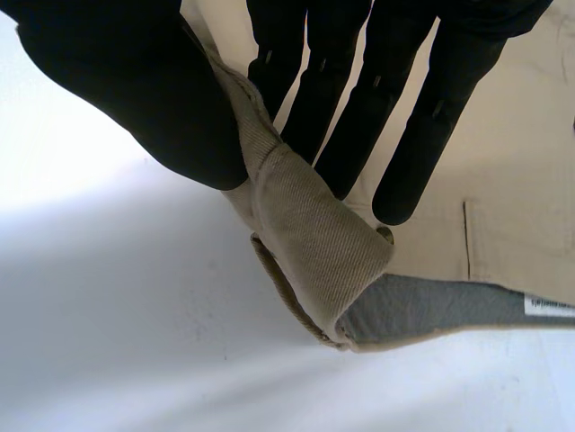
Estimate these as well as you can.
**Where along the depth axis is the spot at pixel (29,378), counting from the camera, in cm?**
The spot at pixel (29,378) appears at a camera distance of 22.8 centimetres.

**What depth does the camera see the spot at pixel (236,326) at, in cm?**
The spot at pixel (236,326) appears at a camera distance of 24.6 centimetres.

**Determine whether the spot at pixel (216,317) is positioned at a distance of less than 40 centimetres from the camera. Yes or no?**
yes

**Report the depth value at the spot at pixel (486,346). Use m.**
The distance between the lens and the spot at pixel (486,346) is 0.256 metres.

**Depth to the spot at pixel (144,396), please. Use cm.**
The distance between the lens and the spot at pixel (144,396) is 23.3 centimetres.

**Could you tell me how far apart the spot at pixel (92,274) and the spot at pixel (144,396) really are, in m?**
The straight-line distance between the spot at pixel (92,274) and the spot at pixel (144,396) is 0.089 metres.

